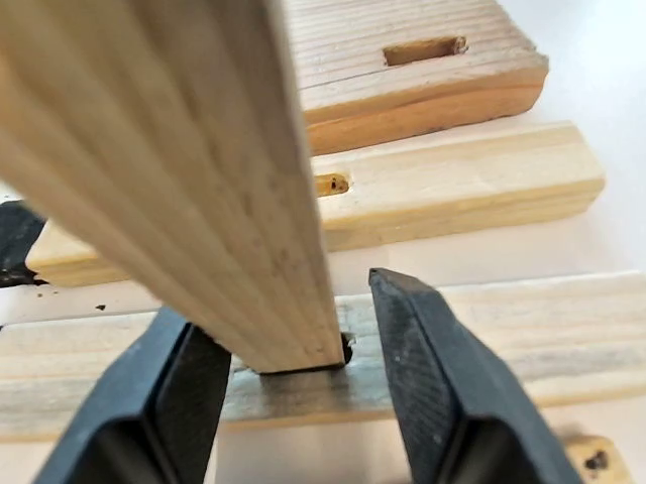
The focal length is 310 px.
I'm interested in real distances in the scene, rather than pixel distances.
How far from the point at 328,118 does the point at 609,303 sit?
0.392ft

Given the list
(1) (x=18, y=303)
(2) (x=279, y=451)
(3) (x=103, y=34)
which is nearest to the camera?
(3) (x=103, y=34)

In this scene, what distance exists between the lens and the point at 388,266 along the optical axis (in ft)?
0.40

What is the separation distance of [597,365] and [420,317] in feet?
0.22

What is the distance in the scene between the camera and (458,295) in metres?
0.10

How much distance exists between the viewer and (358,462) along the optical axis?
8.9 cm

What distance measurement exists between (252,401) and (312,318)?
0.04 m

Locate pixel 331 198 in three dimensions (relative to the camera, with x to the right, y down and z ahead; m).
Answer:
(0.005, -0.023, 0.114)

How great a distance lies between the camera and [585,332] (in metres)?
0.09

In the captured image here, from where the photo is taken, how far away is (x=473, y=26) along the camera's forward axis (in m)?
0.14

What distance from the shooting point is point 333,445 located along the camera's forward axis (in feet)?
0.30

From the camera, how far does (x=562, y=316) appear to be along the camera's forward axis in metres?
0.10

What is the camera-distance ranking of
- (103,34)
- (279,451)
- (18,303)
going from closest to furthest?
(103,34) → (279,451) → (18,303)

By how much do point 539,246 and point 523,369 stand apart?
0.06 meters

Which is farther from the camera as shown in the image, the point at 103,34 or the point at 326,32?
the point at 326,32

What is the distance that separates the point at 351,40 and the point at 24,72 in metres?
0.15

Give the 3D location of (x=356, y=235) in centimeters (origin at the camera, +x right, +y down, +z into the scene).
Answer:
(1.5, -0.9, 11.8)

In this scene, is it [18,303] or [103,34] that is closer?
[103,34]

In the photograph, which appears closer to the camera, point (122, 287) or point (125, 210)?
point (125, 210)

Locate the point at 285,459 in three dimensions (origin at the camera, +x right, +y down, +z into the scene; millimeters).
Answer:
(-10, 59, 90)

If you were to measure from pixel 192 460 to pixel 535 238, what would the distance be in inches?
5.34

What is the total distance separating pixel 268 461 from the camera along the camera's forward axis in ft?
0.29

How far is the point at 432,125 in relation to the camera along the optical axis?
14.1cm
